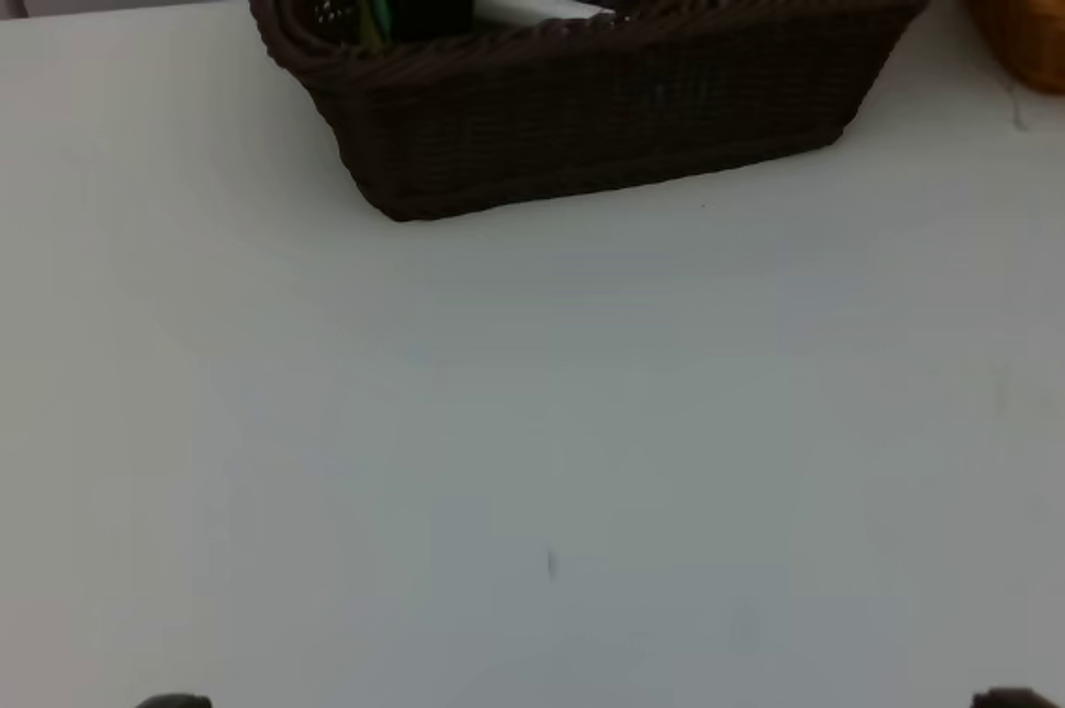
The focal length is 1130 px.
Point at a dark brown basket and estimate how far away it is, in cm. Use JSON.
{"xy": [655, 92], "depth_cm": 48.9}
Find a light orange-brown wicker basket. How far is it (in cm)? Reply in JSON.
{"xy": [1058, 45], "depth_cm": 55.3}
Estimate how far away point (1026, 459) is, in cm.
45.1
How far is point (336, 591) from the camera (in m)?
0.415
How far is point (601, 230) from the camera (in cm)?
52.9
